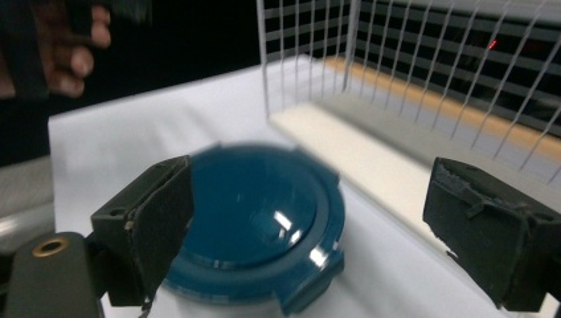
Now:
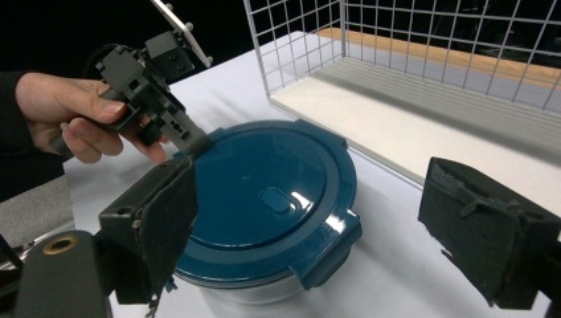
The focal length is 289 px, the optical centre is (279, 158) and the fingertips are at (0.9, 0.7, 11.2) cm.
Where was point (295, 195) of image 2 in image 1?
[285, 222]
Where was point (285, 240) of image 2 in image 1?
[270, 265]
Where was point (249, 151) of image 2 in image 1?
[245, 172]
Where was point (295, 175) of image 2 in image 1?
[287, 203]
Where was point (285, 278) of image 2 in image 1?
[266, 302]
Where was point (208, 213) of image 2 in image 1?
[198, 229]
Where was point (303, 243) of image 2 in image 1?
[288, 270]
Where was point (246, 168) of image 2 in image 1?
[240, 189]
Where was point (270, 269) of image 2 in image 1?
[254, 290]
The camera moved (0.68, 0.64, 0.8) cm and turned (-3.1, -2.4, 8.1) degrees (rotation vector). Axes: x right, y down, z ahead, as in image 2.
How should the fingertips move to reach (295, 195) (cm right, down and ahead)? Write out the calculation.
In image 1: (285, 222)
Lens distortion: small
With the camera's turn undone = (285, 222) rotated by (3.1, 2.4, -8.1) degrees = (305, 204)
Disparity in x = 305 − 295 = 10 px
Pixels from centre = 305 − 279 = 26 px
Depth = (focal length × move right − pixels from centre × move ahead) ÷ disparity = (289 × 0.68 − 26 × 0.8) ÷ 10 = (196.52 − 20.8) ÷ 10 = 175.72 ÷ 10 = 17.6 cm
Right of the camera = (x − centre x) × depth ÷ focal length = (295 − 279) × 17.6 ÷ 289 = 1.0 cm
Down from the camera = (y − centre y) × depth ÷ focal length = (195 − 158) × 17.6 ÷ 289 = 2.3 cm
From the fingertips = (right, down, depth) − fingertips = (1.0, 2.3, 17.6) − (0.9, 0.7, 11.2) = (0.1, 1.6, 6.4) cm
Between the fingers? no
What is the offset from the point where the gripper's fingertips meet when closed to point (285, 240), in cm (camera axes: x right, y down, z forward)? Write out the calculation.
In image 1: (270, 265)
Lens distortion: small
With the camera's turn undone = (270, 265) rotated by (3.1, 2.4, -8.1) degrees = (296, 247)
Disparity in x = 296 − 285 = 11 px
Pixels from centre = 296 − 279 = 17 px
Depth = (focal length × move right − pixels from centre × move ahead) ÷ disparity = (289 × 0.68 − 17 × 0.8) ÷ 11 = (196.52 − 13.6) ÷ 11 = 182.92 ÷ 11 = 16.6 cm
Right of the camera = (x − centre x) × depth ÷ focal length = (285 − 279) × 16.6 ÷ 289 = 0.3 cm
Down from the camera = (y − centre y) × depth ÷ focal length = (240 − 158) × 16.6 ÷ 289 = 4.7 cm
From the fingertips = (right, down, depth) − fingertips = (0.3, 4.7, 16.6) − (0.9, 0.7, 11.2) = (-0.6, 4.0, 5.4) cm
Between the fingers? no
